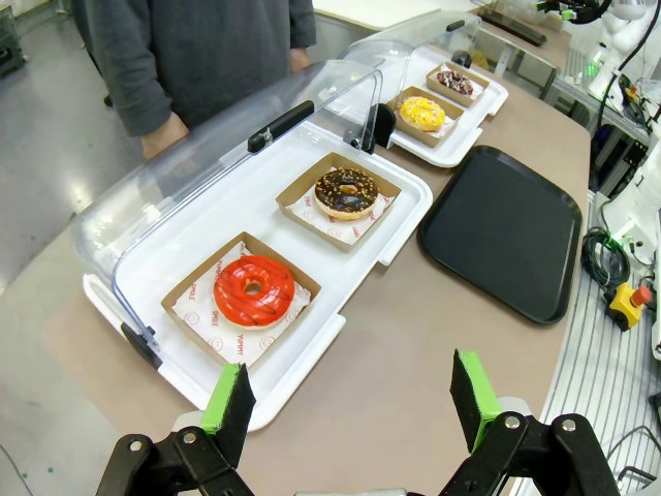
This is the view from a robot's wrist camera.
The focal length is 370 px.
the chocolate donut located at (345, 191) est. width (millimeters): 92
